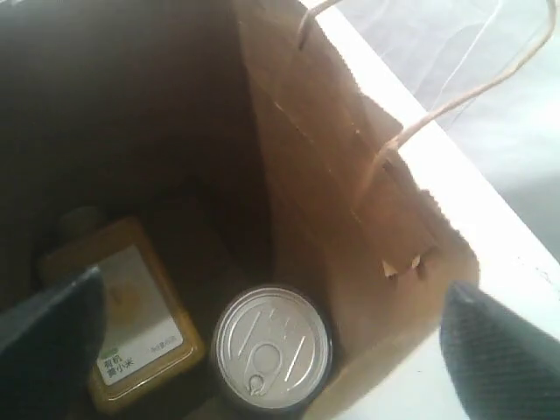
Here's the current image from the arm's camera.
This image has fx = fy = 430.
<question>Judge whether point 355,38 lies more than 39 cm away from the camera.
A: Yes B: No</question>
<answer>A</answer>
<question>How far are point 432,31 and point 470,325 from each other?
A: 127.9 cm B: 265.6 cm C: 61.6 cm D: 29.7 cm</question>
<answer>C</answer>
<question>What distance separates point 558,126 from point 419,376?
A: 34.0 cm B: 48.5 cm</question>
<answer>A</answer>
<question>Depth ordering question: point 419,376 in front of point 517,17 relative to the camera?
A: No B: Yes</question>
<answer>B</answer>
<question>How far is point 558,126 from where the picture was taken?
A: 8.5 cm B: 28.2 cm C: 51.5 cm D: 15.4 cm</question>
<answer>C</answer>
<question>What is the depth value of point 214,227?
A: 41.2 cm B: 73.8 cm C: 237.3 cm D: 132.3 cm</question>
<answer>A</answer>
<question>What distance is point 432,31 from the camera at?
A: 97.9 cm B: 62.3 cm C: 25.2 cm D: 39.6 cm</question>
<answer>B</answer>
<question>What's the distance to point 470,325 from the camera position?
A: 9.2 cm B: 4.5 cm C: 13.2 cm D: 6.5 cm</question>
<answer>A</answer>
